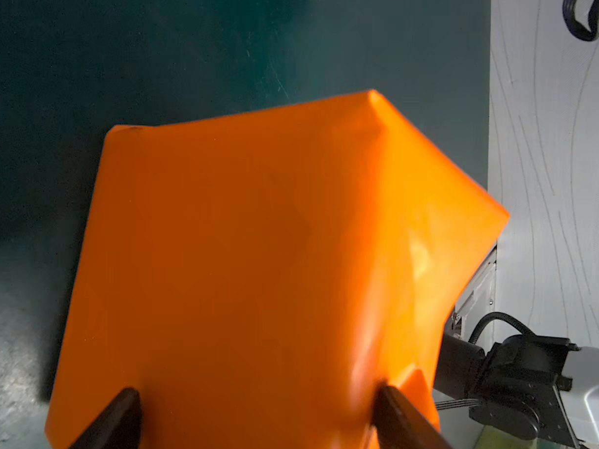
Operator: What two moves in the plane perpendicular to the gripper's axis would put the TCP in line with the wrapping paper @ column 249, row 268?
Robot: 0.2cm left, then 4.1cm up
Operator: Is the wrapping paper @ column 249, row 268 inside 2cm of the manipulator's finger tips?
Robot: no
